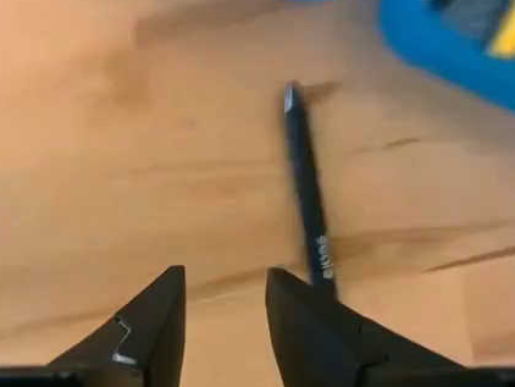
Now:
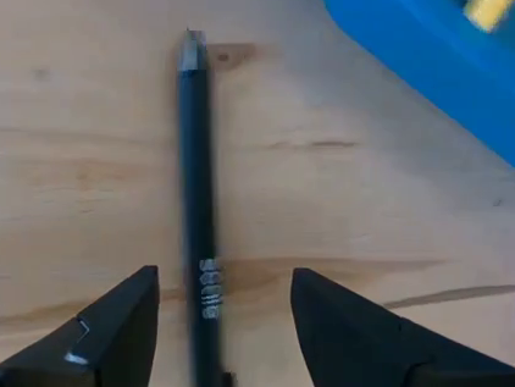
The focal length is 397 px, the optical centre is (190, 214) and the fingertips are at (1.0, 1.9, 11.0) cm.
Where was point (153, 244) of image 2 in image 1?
[280, 231]
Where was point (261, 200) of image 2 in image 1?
[356, 190]
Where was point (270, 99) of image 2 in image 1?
[354, 117]
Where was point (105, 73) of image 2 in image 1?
[233, 118]
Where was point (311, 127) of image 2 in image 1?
[390, 132]
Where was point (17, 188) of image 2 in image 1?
[181, 203]
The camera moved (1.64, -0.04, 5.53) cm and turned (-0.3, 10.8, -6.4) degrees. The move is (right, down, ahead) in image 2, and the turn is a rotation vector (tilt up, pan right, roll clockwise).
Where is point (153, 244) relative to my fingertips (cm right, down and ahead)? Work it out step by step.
Same point in image 1: (280, 231)
Lens distortion: small
Without the rotation = (280, 231) rotated by (0.3, -10.8, 6.4) degrees = (202, 234)
Disparity in x = 202 - 153 = 49 px
Pixels from centre = 202 - 190 = 12 px
Depth = (focal length * move right - pixels from centre * move ahead) / disparity = (397 * 1.64 - 12 * 5.53) / 49 = (651.08 - 66.36) / 49 = 584.72 / 49 = 11.9 cm
Right of the camera = (x - centre x) * depth / focal length = (153 - 190) * 11.9 / 397 = -1.1 cm
Down from the camera = (y - centre y) * depth / focal length = (244 - 214) * 11.9 / 397 = 0.9 cm
From the fingertips = (right, down, depth) - fingertips = (-1.1, 0.9, 11.9) - (1.0, 1.9, 11.0) = (-2.1, -1.0, 0.9) cm
Is that point where the fingertips would close? maybe
